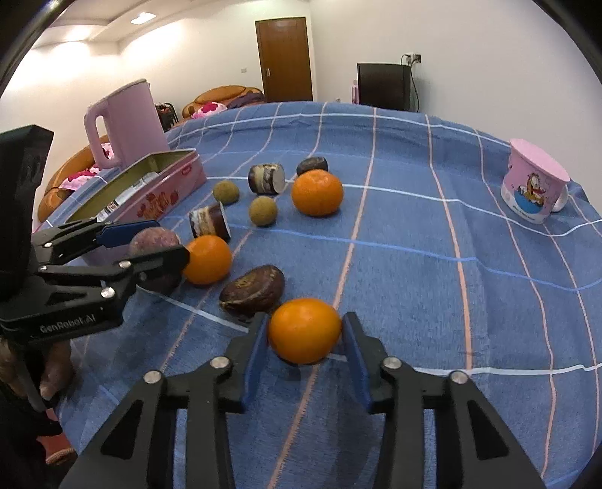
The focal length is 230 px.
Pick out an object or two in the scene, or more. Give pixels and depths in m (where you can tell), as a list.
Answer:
- pink cartoon-printed cup (534, 180)
- pink jug (125, 122)
- small round orange (304, 331): 0.102 m
- blue checked cloth (414, 233): 0.180 m
- dark brown lumpy fruit (253, 287): 0.127 m

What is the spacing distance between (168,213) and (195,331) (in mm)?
178

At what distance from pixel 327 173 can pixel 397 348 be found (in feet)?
0.506

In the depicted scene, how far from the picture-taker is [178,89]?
281.7 centimetres

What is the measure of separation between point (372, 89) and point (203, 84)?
10.610ft

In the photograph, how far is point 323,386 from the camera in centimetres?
10.8

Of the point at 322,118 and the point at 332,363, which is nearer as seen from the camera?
the point at 332,363

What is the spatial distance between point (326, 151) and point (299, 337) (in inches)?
11.66

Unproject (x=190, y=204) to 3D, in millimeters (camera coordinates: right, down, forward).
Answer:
(-137, -66, 249)

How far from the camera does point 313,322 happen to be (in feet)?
0.340

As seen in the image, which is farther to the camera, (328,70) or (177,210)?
(328,70)

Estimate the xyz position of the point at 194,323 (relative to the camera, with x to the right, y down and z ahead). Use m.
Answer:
(-0.074, 0.044, 0.139)

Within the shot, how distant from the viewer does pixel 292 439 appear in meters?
0.088

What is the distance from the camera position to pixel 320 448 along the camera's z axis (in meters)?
0.084

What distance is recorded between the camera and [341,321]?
0.116 m

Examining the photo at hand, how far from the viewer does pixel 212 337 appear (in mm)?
132

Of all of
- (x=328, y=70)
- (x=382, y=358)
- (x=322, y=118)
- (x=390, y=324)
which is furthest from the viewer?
(x=328, y=70)

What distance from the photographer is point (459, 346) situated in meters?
0.108
